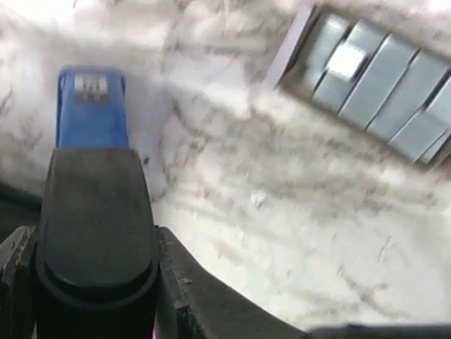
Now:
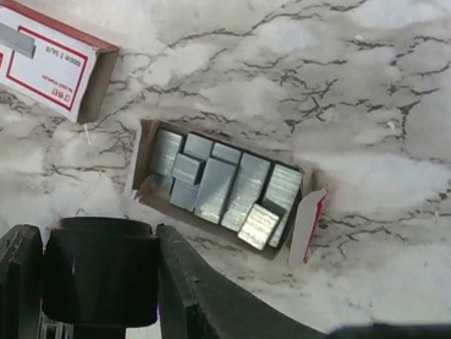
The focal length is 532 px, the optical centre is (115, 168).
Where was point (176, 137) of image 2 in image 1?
[338, 28]
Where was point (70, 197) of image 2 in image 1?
[189, 81]
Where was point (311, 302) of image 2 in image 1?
[446, 228]
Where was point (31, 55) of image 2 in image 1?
out of view
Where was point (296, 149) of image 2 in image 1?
out of view
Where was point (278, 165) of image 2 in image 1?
out of view
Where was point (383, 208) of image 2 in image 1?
out of view
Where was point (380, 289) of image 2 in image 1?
out of view
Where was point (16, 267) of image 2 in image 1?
on the gripper
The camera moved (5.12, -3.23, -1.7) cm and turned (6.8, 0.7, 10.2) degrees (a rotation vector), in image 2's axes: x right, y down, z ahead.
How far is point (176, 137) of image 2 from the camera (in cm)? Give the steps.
In image 1: (338, 28)
Lens distortion: small
With the camera's turn undone = (338, 28) rotated by (-6.8, -0.7, -10.2) degrees = (303, 59)
Disparity in x = 303 − 176 = 127 px
Pixels from centre = 303 − 115 = 188 px
Depth = (focal length × move right − pixels from centre × move ahead) ÷ disparity = (532 × 5.12 − 188 × (-1.7)) ÷ 127 = (2723.84 − (-319.6)) ÷ 127 = 3043.44 ÷ 127 = 24.0 cm
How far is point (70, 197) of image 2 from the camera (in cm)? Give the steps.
In image 1: (189, 81)
Lens distortion: small
With the camera's turn undone = (189, 81) rotated by (-6.8, -0.7, -10.2) degrees = (171, 134)
Disparity in x = 171 − 70 = 101 px
Pixels from centre = 171 − 115 = 56 px
Depth = (focal length × move right − pixels from centre × move ahead) ÷ disparity = (532 × 5.12 − 56 × (-1.7)) ÷ 101 = (2723.84 − (-95.2)) ÷ 101 = 2819.04 ÷ 101 = 27.9 cm
